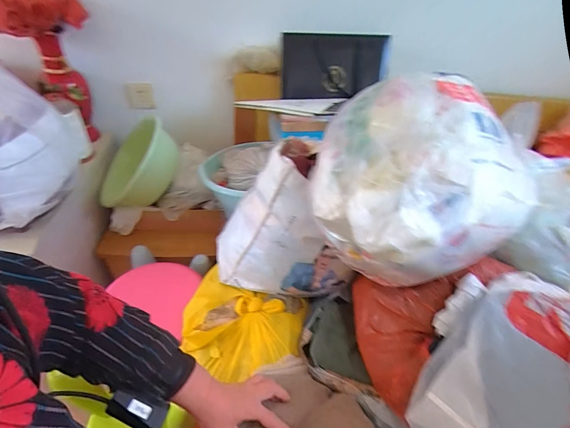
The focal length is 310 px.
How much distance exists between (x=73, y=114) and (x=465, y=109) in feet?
3.54

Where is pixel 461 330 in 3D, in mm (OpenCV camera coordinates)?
(255, 169, 446)

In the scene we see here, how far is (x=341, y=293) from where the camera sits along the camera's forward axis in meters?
0.71

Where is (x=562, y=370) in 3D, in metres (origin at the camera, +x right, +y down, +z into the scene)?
(0.342, 0.193, 0.380)

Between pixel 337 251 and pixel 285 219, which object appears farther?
pixel 285 219

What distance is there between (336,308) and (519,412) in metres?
0.34

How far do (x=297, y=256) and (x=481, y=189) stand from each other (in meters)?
0.33

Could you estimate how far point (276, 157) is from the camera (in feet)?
2.04

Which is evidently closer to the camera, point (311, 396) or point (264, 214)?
point (311, 396)

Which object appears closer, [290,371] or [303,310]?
[290,371]

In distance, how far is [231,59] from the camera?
40.06 inches

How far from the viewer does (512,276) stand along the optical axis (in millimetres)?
527

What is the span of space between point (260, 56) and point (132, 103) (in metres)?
0.62

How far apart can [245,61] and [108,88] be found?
607 mm

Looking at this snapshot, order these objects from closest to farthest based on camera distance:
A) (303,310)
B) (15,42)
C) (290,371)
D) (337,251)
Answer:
1. (337,251)
2. (290,371)
3. (303,310)
4. (15,42)

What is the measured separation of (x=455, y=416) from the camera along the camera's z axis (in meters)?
0.41

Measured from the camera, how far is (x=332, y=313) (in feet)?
2.15

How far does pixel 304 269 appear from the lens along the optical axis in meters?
0.62

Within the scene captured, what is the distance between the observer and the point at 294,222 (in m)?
0.58

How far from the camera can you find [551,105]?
1.10 meters

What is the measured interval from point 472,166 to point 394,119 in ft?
0.39

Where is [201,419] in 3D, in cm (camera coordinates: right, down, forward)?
(-11.1, 27.2, 40.8)

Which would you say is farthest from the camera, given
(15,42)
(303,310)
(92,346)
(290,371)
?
(15,42)
